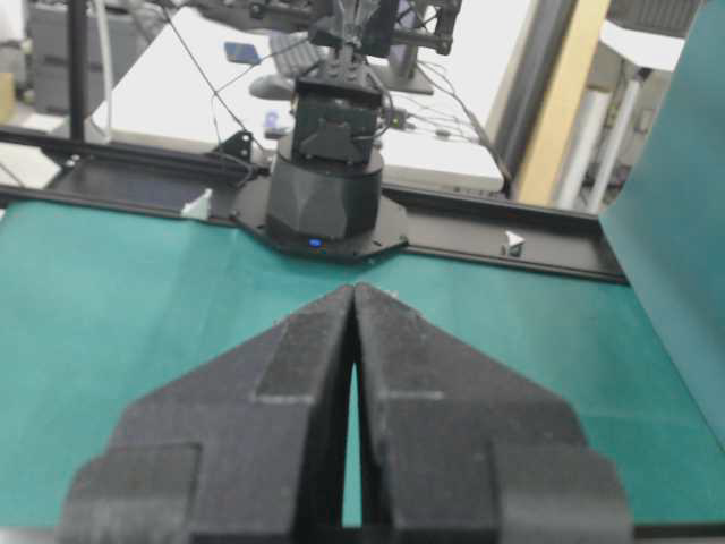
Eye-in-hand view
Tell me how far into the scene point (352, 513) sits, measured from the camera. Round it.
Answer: 19 in.
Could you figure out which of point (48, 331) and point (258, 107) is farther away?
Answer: Point (258, 107).
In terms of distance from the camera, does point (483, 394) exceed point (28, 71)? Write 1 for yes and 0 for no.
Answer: 0
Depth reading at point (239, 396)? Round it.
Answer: 4 in.
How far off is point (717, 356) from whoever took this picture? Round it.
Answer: 25 in.
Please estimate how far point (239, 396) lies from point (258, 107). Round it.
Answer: 43 in.
